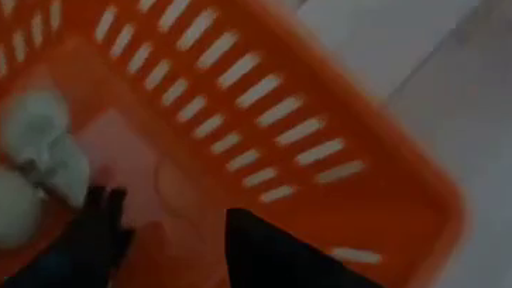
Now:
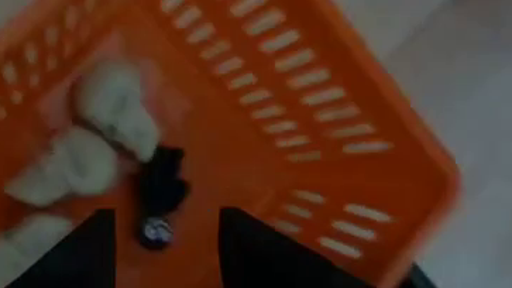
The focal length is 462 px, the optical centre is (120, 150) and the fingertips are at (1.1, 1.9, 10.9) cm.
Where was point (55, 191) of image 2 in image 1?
out of view
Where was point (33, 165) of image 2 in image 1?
out of view
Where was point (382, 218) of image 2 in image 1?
[376, 259]
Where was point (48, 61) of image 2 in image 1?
out of view
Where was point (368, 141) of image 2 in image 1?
[342, 170]
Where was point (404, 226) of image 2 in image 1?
[402, 265]
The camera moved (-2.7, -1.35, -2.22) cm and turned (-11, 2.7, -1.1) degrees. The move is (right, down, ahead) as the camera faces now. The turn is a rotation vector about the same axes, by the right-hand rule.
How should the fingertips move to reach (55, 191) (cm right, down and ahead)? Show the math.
Same point in image 1: out of view, so can't triangulate
Depth by eye ≈ 13.3 cm
Right of the camera = (x - centre x) * depth / focal length = (55 - 120) * 13.3 / 462 = -1.9 cm
Down from the camera = (y - centre y) * depth / focal length = (191 - 150) * 13.3 / 462 = 1.2 cm
From the fingertips = (right, down, depth) - fingertips = (-1.9, 1.2, 13.3) - (1.1, 1.9, 10.9) = (-3.0, -0.7, 2.4) cm
If I closed now, would that point be between the fingertips? no
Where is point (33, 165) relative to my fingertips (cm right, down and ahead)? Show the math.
Same point in image 1: out of view, so can't triangulate
Depth by eye ≈ 13.6 cm
Right of the camera = (x - centre x) * depth / focal length = (33 - 120) * 13.6 / 462 = -2.6 cm
Down from the camera = (y - centre y) * depth / focal length = (165 - 150) * 13.6 / 462 = 0.4 cm
From the fingertips = (right, down, depth) - fingertips = (-2.6, 0.4, 13.6) - (1.1, 1.9, 10.9) = (-3.7, -1.5, 2.7) cm
If I closed now, would that point be between the fingertips? no
